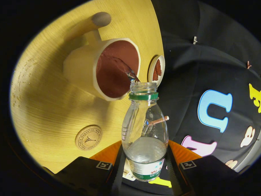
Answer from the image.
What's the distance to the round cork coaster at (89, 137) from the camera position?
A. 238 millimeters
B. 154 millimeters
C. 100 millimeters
A
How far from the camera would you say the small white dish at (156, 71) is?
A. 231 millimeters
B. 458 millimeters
B
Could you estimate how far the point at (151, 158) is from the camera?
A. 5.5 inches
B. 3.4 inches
B
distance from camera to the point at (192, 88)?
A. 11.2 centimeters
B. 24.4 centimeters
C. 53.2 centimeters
C
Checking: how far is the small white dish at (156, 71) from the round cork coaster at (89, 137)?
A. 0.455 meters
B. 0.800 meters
A
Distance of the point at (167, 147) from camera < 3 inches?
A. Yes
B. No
B
